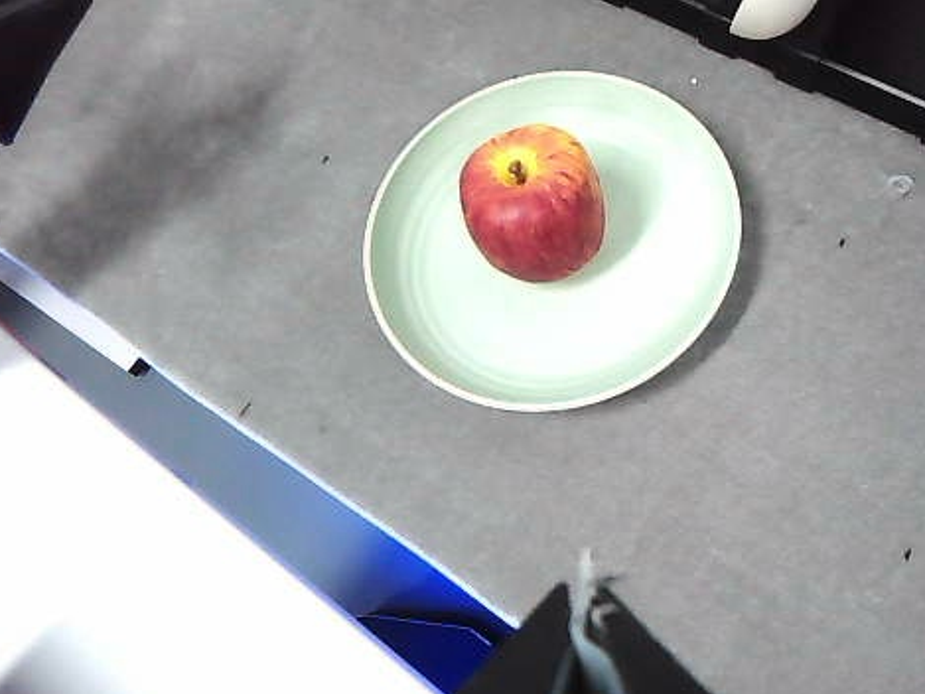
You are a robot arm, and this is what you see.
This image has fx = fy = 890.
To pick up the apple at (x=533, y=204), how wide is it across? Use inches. 2.6
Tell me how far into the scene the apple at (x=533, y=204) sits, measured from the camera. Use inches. 16.4
